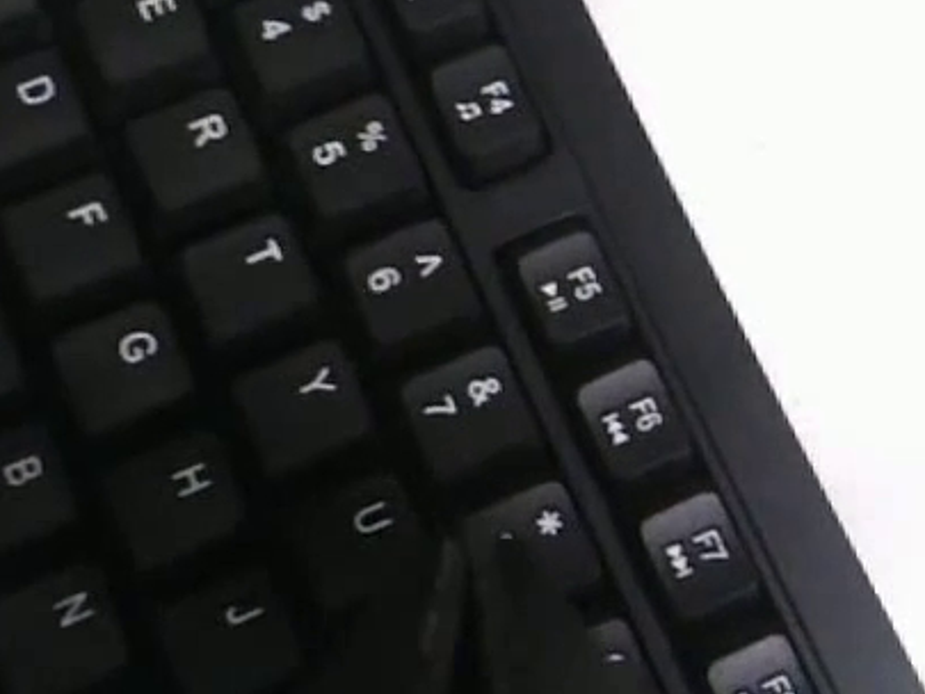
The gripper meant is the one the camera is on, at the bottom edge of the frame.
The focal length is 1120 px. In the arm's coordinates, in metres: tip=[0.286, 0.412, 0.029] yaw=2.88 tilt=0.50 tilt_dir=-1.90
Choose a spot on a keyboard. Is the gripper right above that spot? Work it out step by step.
Keyboard: pixel (197, 256)
Going straight down, the gripper lands at: (455, 659)
Error right in the image ≈ -0.034 m
Error up in the image ≈ 0.051 m
Image right, in the arm's axes = (cos(yaw), sin(yaw)) = (cos(2.88), sin(2.88)) = (-0.966, 0.259)
Image up, in the arm's axes = (-sin(yaw), cos(yaw)) = (-0.259, -0.966)
Move = error right × image right + error up × image up = -0.034 × (-0.966, 0.259) + 0.051 × (-0.259, -0.966) = (0.020, -0.058) m
Goal = tip + move = (0.286, 0.412) + (0.020, -0.058) = (0.306, 0.354) m
Length of the move = √(0.020² + (-0.058)²) = 0.061 m
Lined up (within 0.02 m)? 0.061 ≥ 0.02, so no
